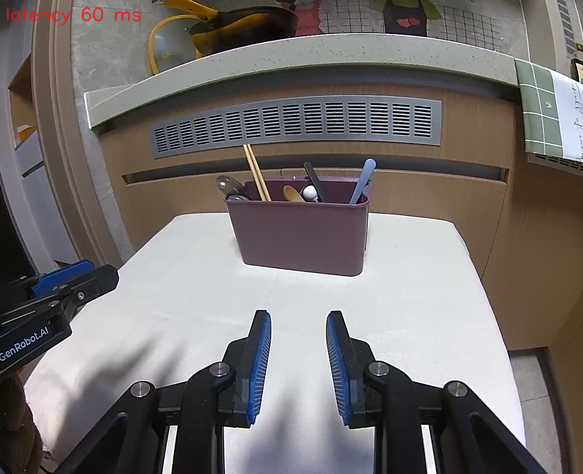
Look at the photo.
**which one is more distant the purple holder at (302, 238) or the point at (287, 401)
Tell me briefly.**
I think the purple holder at (302, 238).

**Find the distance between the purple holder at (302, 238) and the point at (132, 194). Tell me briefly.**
My estimate is 536 millimeters.

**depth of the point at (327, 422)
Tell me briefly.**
It's roughly 181 millimeters from the lens.

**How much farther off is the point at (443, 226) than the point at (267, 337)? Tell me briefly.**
The point at (443, 226) sits 320 millimeters further back.

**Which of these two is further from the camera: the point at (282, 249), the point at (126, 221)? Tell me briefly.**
The point at (126, 221), by depth.

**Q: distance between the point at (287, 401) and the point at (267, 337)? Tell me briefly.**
Estimated: 142 millimeters.

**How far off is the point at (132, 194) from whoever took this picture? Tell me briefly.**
615 millimeters from the camera.

